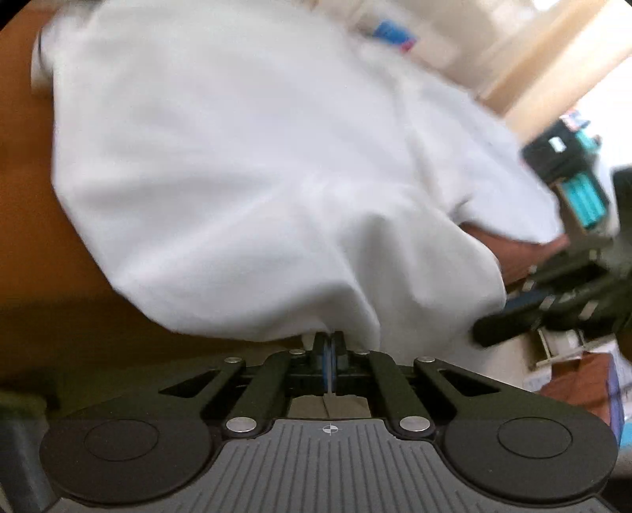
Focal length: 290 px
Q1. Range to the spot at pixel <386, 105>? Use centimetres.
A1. That's 29.1 cm.

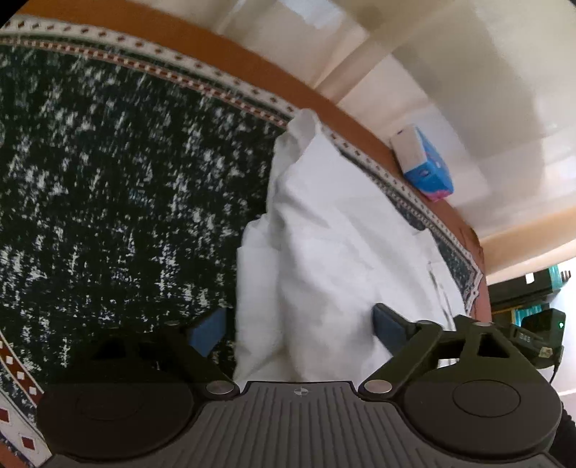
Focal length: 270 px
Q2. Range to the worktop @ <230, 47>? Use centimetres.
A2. That's 25.5 cm.

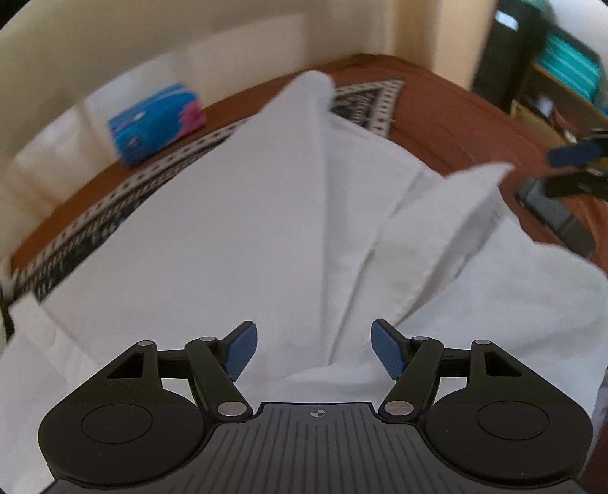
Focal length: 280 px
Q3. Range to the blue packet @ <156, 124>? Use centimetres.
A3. That's 29.3 cm.

